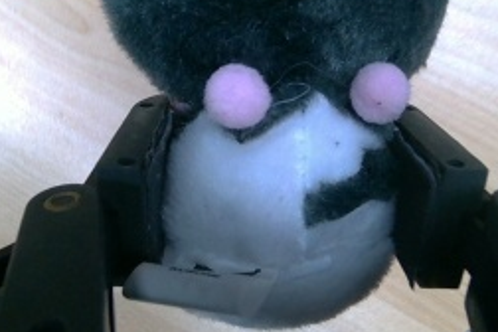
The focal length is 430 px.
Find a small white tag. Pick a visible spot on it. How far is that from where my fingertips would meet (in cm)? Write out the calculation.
Where the fingertips would meet: at (270, 145), depth ~ 11.2 cm
Small white tag: at (232, 295), depth ~ 7.3 cm
Ahead = object depth - fingertip depth = 7.3 - 11.2 = -3.9 cm
Right of the fingertips ~ -1.0 cm
Down from the fingertips ~ 2.3 cm
Distance = sqrt(ahead**2 + right**2 + down**2) = sqrt((-3.9)**2 + (-1.0)**2 + 2.3**2) = 4.6 cm
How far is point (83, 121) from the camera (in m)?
0.199
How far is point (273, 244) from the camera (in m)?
0.073
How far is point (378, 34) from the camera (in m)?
0.074
